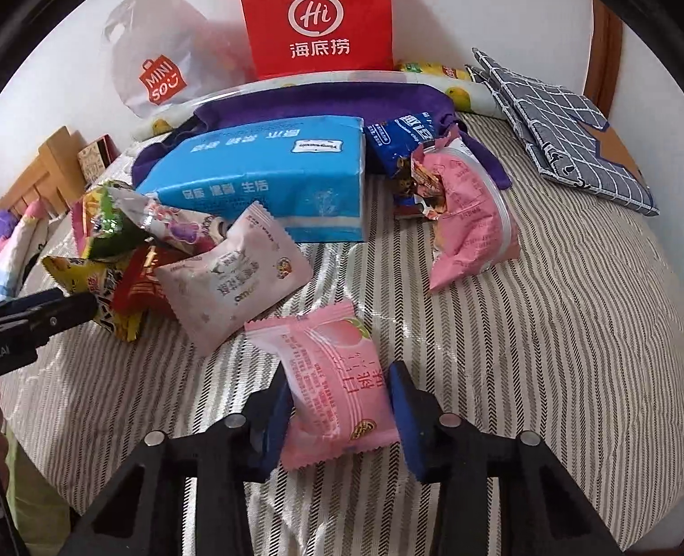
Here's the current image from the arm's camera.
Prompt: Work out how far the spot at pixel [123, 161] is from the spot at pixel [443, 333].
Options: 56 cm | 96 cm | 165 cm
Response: 56 cm

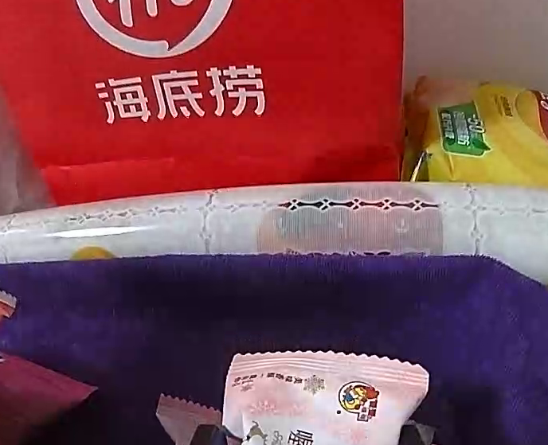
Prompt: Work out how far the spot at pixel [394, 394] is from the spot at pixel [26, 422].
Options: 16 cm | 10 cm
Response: 16 cm

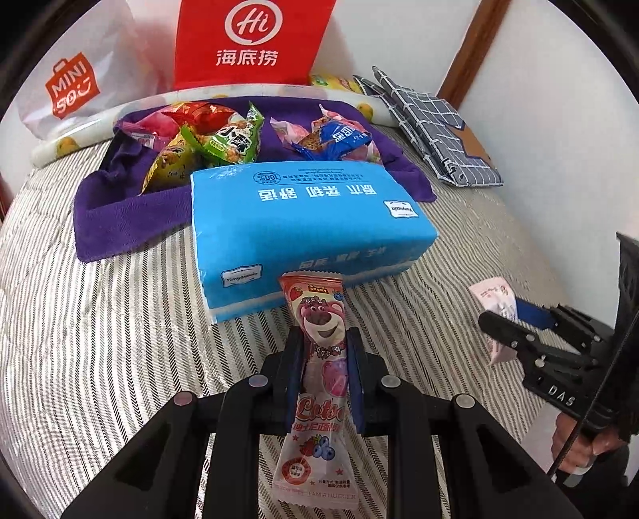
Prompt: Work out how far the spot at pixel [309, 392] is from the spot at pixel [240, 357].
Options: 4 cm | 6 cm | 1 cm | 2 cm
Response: 6 cm

